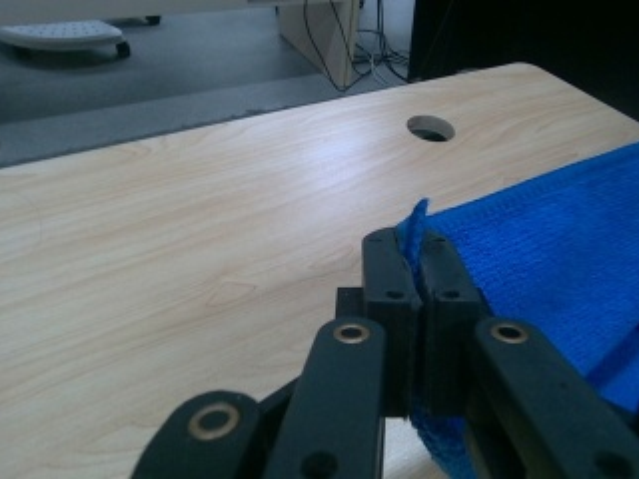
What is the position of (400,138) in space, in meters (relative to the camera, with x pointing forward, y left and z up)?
(0.409, -0.078, 0.096)

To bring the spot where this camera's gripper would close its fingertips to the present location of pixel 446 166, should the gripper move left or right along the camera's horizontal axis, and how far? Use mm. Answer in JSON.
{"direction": "right", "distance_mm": 95}

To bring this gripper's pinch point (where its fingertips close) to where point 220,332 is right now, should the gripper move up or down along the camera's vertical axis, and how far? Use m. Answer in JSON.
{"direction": "down", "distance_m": 0.046}

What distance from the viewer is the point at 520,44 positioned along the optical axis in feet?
4.452

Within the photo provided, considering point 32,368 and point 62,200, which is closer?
point 32,368

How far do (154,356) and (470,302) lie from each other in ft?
0.686

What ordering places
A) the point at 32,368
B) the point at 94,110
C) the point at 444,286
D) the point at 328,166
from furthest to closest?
the point at 94,110 → the point at 328,166 → the point at 32,368 → the point at 444,286

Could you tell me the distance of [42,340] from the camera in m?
0.246

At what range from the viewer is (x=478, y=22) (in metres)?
1.399

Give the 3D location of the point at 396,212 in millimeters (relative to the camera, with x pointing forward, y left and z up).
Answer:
(335, -60, 21)

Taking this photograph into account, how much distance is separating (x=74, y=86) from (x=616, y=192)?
69.17 inches

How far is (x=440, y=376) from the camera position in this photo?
0.075 metres

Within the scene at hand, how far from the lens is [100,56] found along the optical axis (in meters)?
1.713

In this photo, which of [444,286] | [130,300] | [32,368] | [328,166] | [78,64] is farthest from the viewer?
[78,64]

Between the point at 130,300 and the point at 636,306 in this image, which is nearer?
the point at 636,306

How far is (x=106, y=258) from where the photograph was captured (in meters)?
0.288

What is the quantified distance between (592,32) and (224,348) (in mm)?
1334

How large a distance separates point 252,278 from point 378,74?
167.5 centimetres

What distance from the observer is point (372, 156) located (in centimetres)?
38.5

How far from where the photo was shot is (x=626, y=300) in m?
0.145

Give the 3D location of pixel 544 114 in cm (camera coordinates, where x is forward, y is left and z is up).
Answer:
(46.5, -25.3, 14.1)

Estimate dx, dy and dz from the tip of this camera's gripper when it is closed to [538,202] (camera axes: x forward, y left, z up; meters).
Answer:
(0.028, -0.054, 0.020)

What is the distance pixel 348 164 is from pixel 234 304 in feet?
0.550

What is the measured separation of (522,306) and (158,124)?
1.471m

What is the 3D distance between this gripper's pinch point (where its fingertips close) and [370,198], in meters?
0.238

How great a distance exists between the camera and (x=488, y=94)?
0.488 meters

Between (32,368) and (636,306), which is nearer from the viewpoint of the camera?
(636,306)
